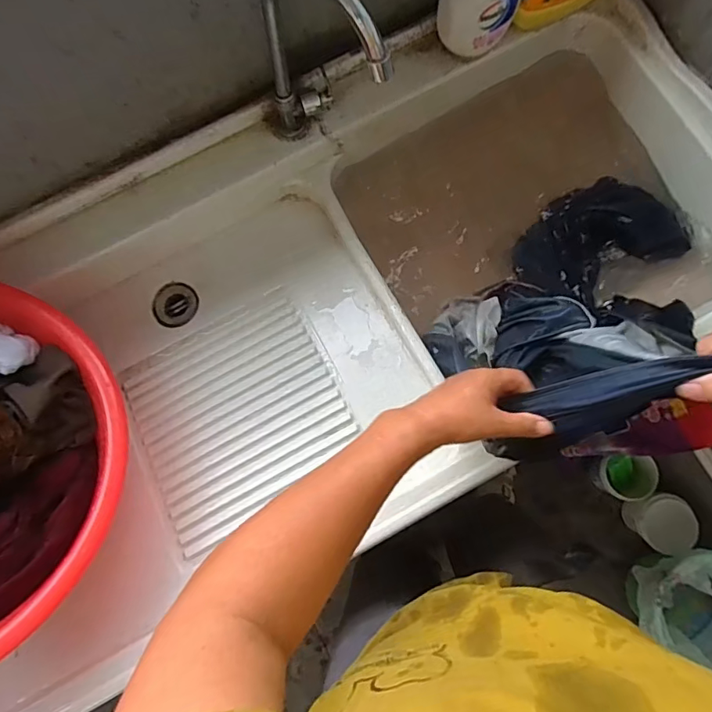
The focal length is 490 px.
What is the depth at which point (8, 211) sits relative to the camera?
0.621 metres

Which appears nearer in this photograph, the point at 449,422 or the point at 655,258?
the point at 449,422

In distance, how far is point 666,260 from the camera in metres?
0.691

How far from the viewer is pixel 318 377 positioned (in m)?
0.649

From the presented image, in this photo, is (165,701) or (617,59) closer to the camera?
(165,701)

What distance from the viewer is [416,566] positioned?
110.2cm

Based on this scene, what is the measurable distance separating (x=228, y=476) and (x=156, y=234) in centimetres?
34.4

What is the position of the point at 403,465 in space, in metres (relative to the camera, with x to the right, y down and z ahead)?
(0.037, 0.084, 0.380)

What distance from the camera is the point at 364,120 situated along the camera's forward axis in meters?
0.663

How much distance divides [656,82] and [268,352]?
0.635 metres

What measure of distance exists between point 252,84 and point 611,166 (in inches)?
20.65

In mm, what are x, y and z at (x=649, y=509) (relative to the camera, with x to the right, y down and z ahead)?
(696, 362, 1155)

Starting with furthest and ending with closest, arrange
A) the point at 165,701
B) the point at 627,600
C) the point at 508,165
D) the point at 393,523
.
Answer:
the point at 627,600 → the point at 508,165 → the point at 393,523 → the point at 165,701

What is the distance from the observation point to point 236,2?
505 millimetres

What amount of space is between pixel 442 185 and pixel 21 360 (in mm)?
613

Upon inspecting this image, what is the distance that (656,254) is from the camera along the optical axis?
0.694 m

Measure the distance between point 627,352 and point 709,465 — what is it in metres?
0.689

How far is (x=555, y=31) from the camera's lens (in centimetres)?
69.9

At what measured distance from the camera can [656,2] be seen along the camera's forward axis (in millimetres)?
622

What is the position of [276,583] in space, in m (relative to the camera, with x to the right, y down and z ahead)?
(-0.048, 0.140, 0.306)

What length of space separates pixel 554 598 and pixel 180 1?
628mm

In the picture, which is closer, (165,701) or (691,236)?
(165,701)

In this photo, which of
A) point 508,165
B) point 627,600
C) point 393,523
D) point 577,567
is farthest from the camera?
point 627,600
